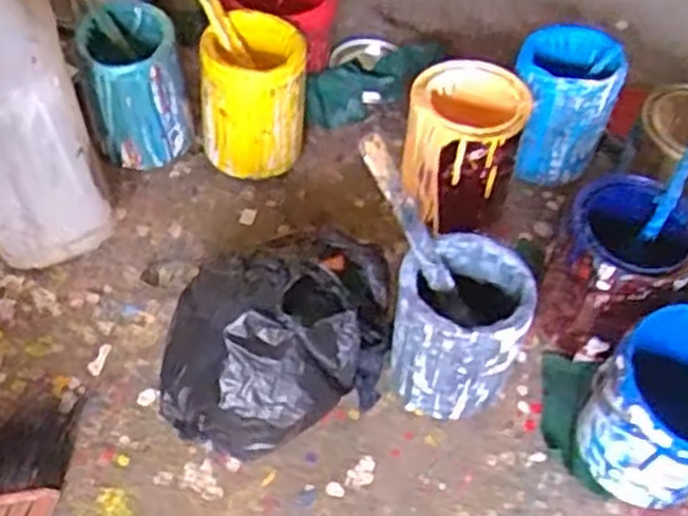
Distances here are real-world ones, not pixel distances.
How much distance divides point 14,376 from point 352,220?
1.115 ft

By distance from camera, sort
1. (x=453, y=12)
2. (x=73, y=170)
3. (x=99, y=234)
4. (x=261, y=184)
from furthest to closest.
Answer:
1. (x=453, y=12)
2. (x=261, y=184)
3. (x=99, y=234)
4. (x=73, y=170)

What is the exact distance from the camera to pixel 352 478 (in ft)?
2.17

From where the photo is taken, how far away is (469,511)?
25.57 inches

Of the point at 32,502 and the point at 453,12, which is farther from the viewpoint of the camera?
the point at 453,12

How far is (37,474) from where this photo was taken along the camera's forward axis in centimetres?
64.8

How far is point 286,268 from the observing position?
63.1cm

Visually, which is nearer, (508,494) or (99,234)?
(508,494)

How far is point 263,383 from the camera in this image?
62.2cm

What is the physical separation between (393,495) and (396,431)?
56 millimetres

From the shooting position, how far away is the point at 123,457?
657 millimetres

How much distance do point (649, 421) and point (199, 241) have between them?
1.418 ft

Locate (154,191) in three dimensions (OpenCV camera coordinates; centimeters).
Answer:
(-19.1, -6.7, 83.4)

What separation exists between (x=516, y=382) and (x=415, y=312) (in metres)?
0.16

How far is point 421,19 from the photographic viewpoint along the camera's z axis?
3.296 ft

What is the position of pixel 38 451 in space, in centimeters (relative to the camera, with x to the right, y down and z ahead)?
(-24.4, 15.4, 65.9)

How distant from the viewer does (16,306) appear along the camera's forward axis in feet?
2.43

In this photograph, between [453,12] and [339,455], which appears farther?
[453,12]

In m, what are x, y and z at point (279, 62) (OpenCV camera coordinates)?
(-0.061, -0.185, 0.783)

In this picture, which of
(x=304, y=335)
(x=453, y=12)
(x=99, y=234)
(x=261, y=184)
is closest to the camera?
(x=304, y=335)

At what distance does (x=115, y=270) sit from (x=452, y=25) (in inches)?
19.77

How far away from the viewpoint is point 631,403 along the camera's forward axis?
582 mm

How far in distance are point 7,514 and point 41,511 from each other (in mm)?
23
